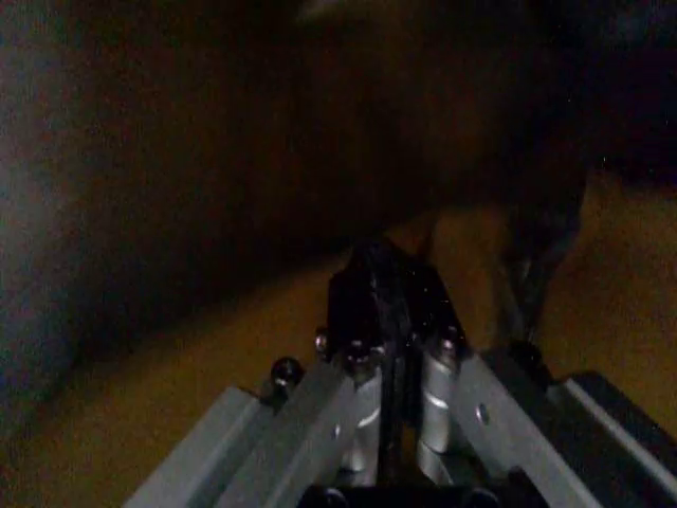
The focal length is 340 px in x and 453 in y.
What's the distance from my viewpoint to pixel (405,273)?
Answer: It's 11.5 centimeters away.
